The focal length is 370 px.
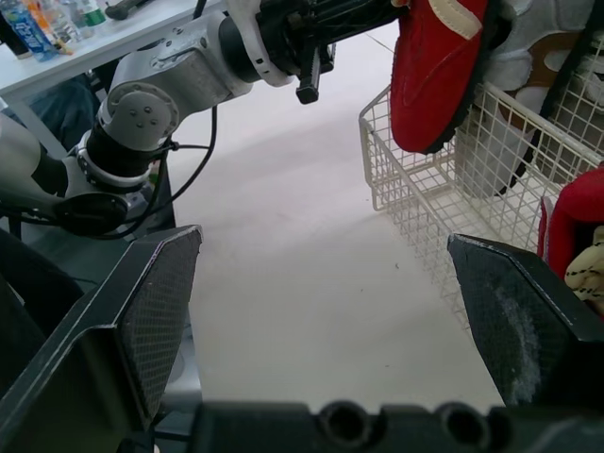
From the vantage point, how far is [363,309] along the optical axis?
306 mm

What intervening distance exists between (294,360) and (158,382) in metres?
0.235

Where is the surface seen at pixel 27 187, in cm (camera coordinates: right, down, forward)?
(-21.9, -3.0, 29.2)

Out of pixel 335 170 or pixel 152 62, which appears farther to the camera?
pixel 335 170

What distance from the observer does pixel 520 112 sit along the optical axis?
0.215 meters

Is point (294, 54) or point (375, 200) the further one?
point (375, 200)

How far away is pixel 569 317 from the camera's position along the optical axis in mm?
60

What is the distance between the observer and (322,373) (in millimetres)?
280

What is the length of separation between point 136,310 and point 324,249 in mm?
299

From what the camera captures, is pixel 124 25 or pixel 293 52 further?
pixel 124 25

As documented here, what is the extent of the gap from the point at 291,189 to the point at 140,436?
36.4cm

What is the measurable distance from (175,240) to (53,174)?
11.58 inches

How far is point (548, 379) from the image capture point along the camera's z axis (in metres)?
0.062

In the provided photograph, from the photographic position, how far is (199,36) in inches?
9.82

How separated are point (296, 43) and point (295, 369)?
0.771ft

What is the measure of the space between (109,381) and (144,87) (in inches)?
9.78

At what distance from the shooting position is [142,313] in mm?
65

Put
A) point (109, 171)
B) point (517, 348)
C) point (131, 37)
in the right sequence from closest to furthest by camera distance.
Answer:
point (517, 348), point (109, 171), point (131, 37)

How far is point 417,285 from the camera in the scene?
309 millimetres

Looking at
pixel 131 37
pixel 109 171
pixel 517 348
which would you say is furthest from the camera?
pixel 131 37

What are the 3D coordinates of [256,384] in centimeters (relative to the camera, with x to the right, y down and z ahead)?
(-3.6, 12.6, 28.7)

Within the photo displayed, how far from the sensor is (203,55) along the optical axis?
25.4 centimetres

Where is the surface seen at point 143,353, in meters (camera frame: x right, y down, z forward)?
(-0.028, 0.023, 0.066)
